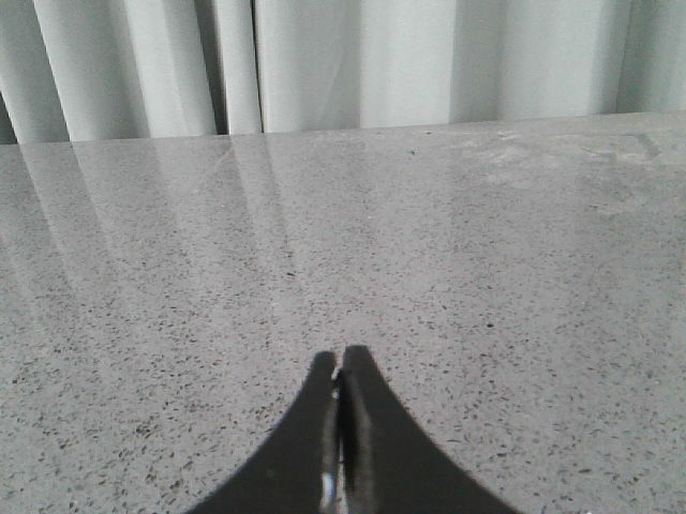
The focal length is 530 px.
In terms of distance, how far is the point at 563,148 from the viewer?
20.46 inches

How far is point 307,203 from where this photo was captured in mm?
439

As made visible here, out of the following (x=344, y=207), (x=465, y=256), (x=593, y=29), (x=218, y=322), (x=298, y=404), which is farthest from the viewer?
(x=593, y=29)

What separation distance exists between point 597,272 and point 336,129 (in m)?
0.42

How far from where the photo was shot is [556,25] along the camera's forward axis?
582mm

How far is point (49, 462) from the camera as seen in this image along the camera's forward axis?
0.21 meters

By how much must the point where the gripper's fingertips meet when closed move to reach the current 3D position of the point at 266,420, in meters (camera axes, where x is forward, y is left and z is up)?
(0.105, 0.034, -0.041)

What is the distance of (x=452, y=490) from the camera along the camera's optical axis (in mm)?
65

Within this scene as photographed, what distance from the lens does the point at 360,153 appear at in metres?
0.55

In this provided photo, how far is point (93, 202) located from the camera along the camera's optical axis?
474 mm

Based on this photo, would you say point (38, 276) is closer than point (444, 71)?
Yes

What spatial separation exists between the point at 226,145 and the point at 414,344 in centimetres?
43.0

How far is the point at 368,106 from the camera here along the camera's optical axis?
649 mm

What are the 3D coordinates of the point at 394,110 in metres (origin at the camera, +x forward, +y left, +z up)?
(0.644, -0.068, 0.163)

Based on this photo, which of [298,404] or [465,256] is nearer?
[298,404]

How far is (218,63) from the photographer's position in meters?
0.64

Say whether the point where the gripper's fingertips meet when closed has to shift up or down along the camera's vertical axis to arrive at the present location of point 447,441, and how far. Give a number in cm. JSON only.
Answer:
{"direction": "down", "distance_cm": 4.4}

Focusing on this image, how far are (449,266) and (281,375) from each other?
134 millimetres

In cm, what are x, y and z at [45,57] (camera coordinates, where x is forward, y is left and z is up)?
(67.5, 37.3, 23.8)

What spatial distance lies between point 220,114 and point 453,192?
0.37 m

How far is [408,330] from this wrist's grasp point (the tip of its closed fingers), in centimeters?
15.7

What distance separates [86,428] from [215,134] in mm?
510

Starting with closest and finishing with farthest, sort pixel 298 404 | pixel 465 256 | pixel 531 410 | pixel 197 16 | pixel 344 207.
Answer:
pixel 298 404 → pixel 531 410 → pixel 465 256 → pixel 344 207 → pixel 197 16

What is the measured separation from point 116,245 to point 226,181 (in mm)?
141

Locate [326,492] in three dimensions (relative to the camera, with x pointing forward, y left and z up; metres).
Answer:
(0.066, 0.002, -0.031)

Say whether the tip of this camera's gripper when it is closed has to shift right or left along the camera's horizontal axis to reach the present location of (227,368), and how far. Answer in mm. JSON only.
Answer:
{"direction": "left", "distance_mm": 56}

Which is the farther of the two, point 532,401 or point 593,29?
point 593,29
